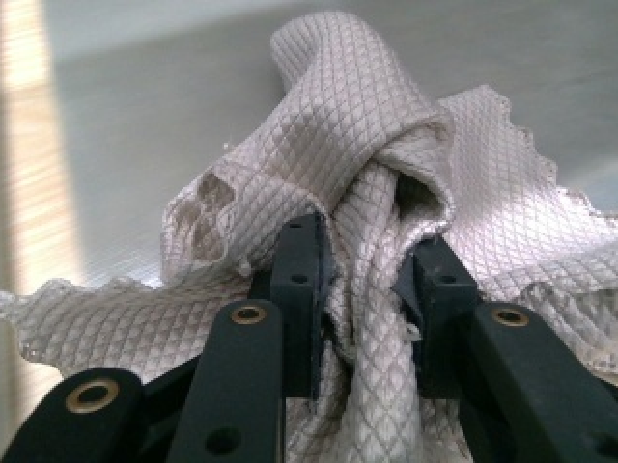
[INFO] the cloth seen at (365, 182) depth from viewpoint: 0.10 m
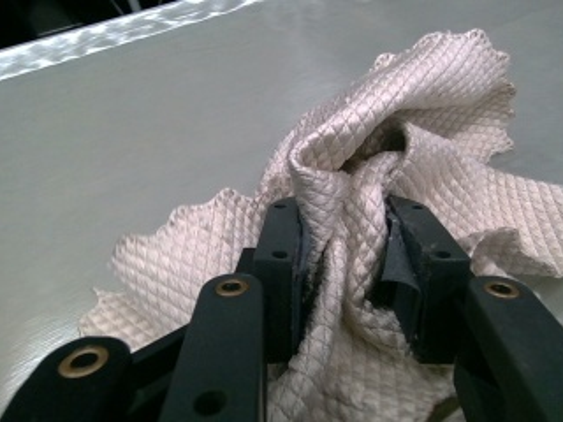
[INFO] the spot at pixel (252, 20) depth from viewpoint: 0.23 m
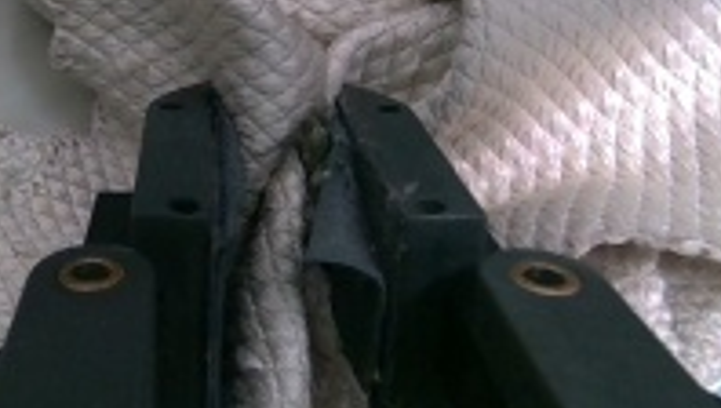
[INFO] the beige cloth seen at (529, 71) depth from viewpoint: 0.13 m
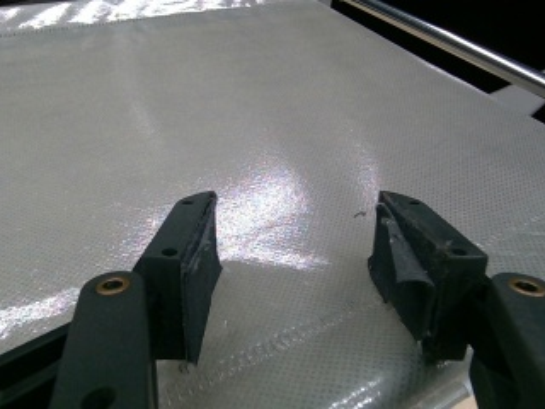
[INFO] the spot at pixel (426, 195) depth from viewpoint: 0.18 m
